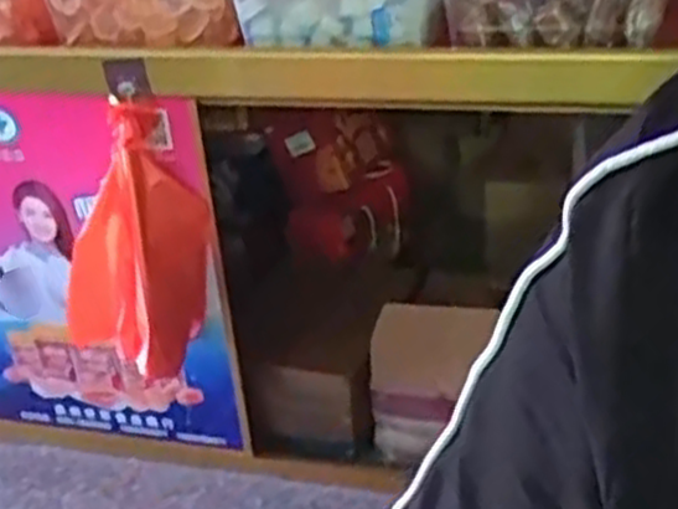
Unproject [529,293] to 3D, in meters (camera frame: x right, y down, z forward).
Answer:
(0.053, 0.011, 0.262)

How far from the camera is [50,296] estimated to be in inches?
66.74

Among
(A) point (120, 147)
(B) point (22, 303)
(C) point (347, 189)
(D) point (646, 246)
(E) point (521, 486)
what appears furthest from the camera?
(C) point (347, 189)

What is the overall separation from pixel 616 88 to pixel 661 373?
46.70 inches

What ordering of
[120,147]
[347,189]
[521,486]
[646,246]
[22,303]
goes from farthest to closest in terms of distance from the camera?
[347,189] > [22,303] > [120,147] > [521,486] > [646,246]

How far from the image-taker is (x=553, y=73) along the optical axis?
129.7cm

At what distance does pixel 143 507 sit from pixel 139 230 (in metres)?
0.50

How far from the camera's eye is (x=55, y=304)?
1.71 metres

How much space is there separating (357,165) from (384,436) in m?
0.86

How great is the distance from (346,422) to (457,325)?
0.28m

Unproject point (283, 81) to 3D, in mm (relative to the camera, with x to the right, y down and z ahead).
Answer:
(-77, -238, 1304)

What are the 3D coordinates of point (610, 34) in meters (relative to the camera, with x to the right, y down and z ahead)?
(0.363, -0.294, 1.249)

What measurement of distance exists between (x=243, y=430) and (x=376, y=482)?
24.4cm

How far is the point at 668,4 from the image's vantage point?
47.34 inches

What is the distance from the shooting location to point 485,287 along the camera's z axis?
2.01 meters

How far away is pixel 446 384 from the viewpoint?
161.5 centimetres

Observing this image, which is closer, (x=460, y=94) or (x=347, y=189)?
(x=460, y=94)

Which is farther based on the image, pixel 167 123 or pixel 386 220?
pixel 386 220

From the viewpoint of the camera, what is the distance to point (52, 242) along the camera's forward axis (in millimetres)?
1631

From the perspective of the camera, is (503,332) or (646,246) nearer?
(646,246)

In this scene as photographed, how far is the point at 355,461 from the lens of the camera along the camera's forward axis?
1633 millimetres

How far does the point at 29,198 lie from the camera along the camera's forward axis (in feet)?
4.98

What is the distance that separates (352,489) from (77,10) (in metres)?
0.90
